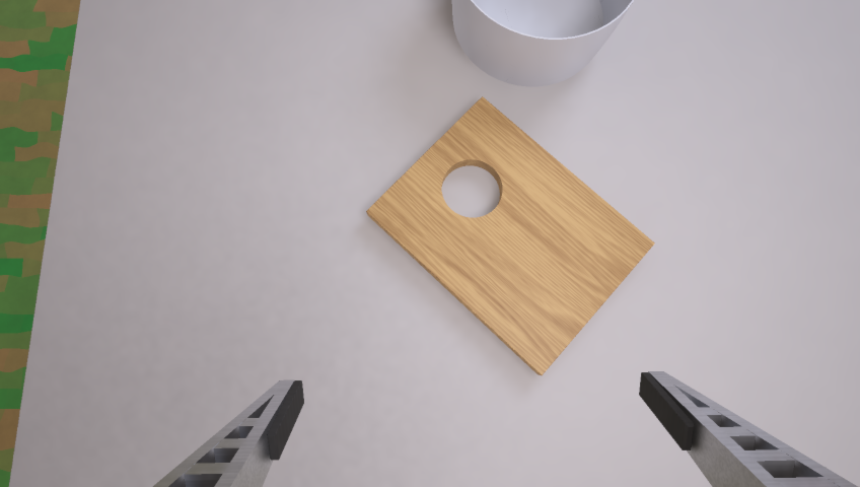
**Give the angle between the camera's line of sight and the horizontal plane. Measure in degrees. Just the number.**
78

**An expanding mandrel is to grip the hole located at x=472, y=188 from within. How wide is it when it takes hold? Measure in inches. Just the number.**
2

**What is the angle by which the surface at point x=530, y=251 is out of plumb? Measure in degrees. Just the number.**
90

